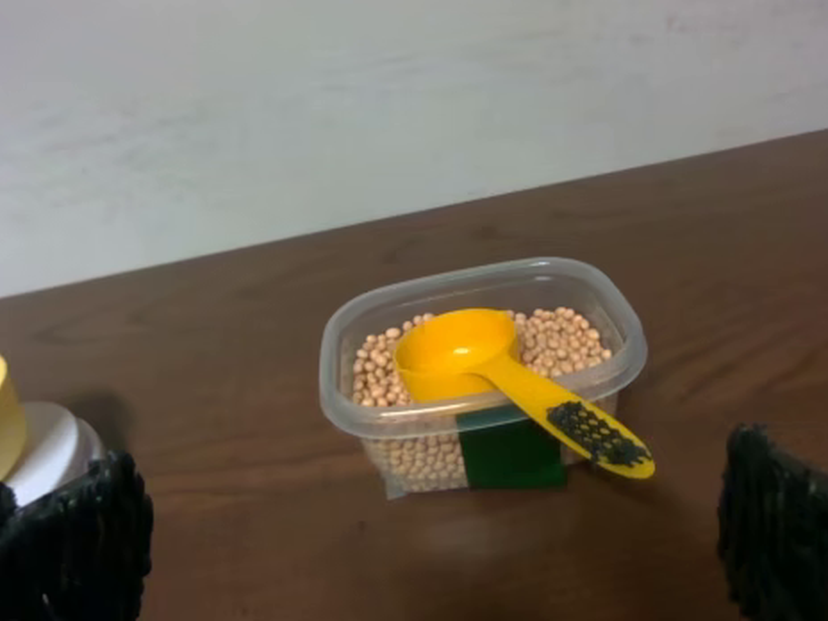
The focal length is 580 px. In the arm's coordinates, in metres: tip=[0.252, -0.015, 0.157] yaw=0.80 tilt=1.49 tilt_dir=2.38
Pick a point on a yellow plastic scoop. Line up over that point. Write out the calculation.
Yellow plastic scoop: pixel (457, 352)
Going straight down, the gripper lands: below the image
Error right in the image ≈ 0.002 m
Error up in the image ≈ 0.197 m
Image right, in the arm's axes = (cos(yaw), sin(yaw)) = (cos(0.80), sin(0.80)) = (0.697, 0.717)
Image up, in the arm's axes = (-sin(yaw), cos(yaw)) = (-0.717, 0.697)
Move = error right × image right + error up × image up = 0.002 × (0.697, 0.717) + 0.197 × (-0.717, 0.697) = (-0.140, 0.139) m
Goal = tip + move = (0.252, -0.015) + (-0.140, 0.139) = (0.112, 0.124) m
Length of the move = √((-0.140)² + 0.139²) = 0.197 m
Already lined up (within 0.02 m)? 0.197 ≥ 0.02, so no
